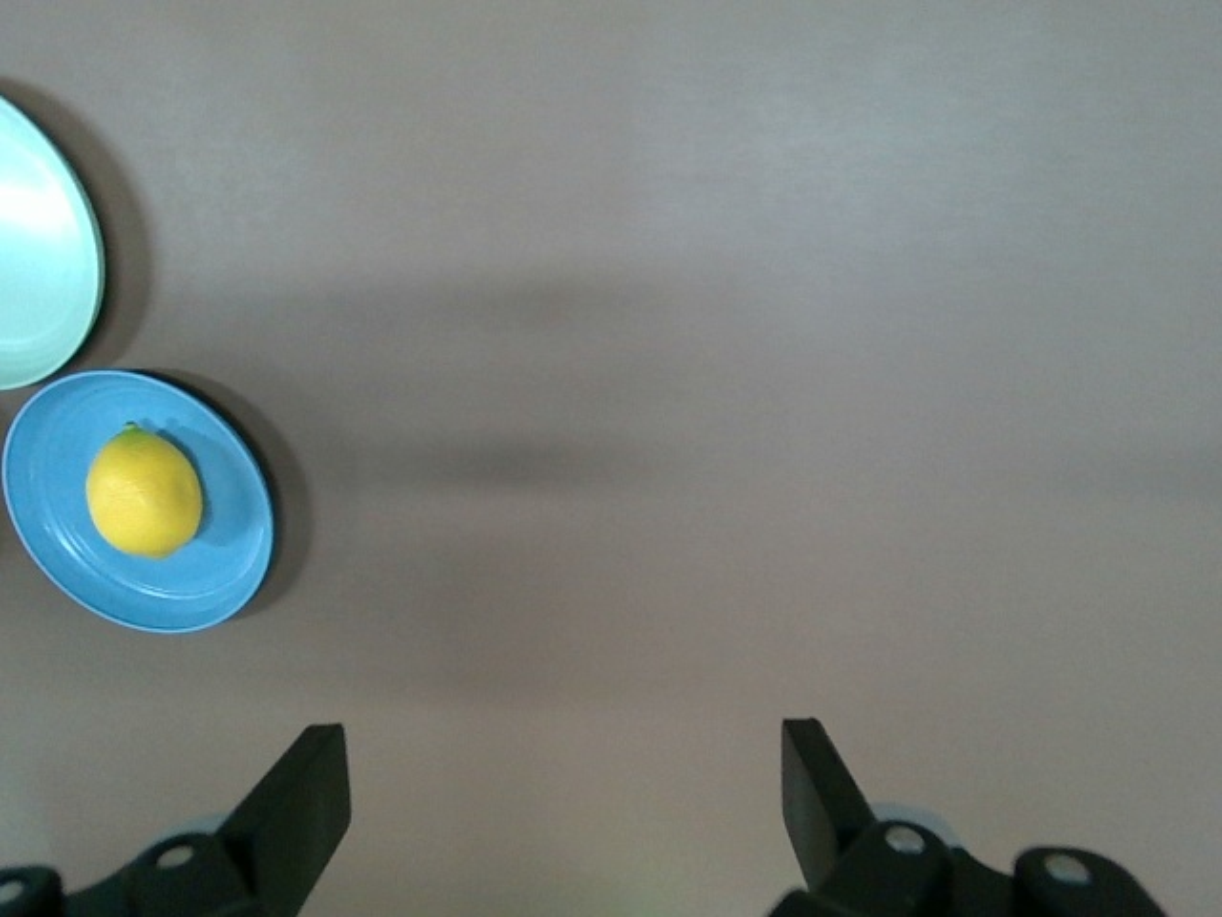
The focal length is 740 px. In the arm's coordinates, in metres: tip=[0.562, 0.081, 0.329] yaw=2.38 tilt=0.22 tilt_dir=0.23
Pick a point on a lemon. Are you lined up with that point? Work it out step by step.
Lemon: at (142, 486)
Spot straight below the gripper: (656, 401)
Error right in the picture ≈ -0.326 m
Error up in the picture ≈ -0.046 m
Picture right, in the arm's axes = (cos(yaw), sin(yaw)) = (cos(2.38), sin(2.38)) = (-0.724, 0.690)
Picture up, in the arm's axes = (-sin(yaw), cos(yaw)) = (-0.690, -0.724)
Move = error right × picture right + error up × picture up = -0.326 × (-0.724, 0.690) + (-0.046) × (-0.690, -0.724) = (0.268, -0.192) m
Target = tip + move = (0.562, 0.081) + (0.268, -0.192) = (0.830, -0.111) m
Distance to move = √(0.268² + (-0.192)²) = 0.330 m
Lined up (within 0.02 m)? 0.330 ≥ 0.02, so no
